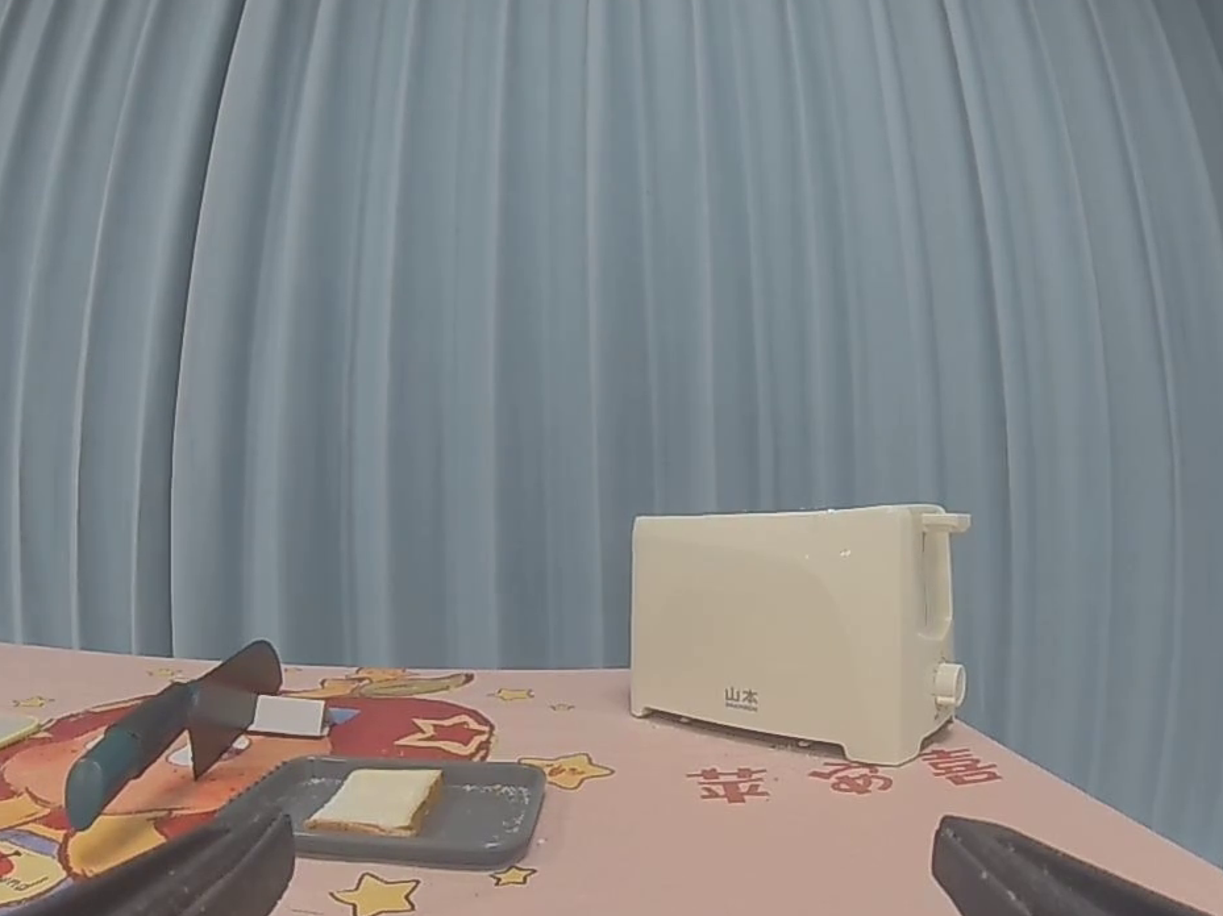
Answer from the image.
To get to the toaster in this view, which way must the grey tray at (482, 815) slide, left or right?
right
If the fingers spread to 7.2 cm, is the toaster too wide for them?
yes
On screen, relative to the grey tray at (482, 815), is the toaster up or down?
up
